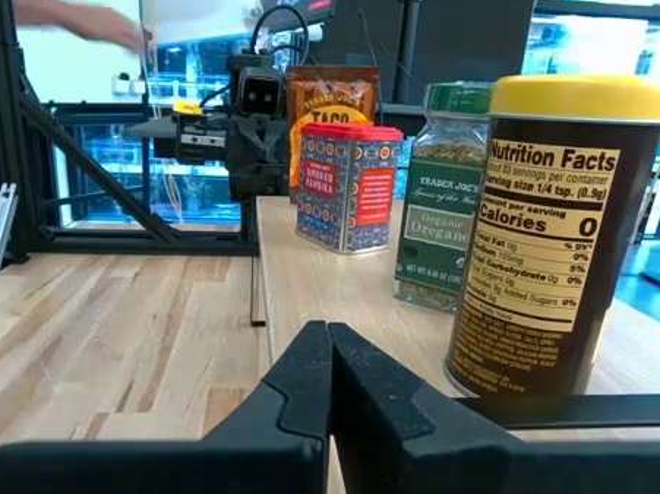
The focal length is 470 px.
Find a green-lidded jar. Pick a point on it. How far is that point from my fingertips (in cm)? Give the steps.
Where the fingertips would meet: pixel (329, 342), depth ≈ 10.9 cm
Green-lidded jar: pixel (448, 146), depth ≈ 21.6 cm
Forward = object depth − fingertip depth = 21.6 − 10.9 = 10.7 cm
Right of the fingertips ≈ 6.5 cm
Down from the fingertips ≈ -7.1 cm
Total distance = √(forward² + right² + down²) = √(10.7² + 6.5² + (-7.1)²) = 14.4 cm
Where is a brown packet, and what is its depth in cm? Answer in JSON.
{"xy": [331, 91], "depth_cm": 39.8}
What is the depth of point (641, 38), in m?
4.055
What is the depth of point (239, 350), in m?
0.481
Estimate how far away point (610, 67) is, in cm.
407.9
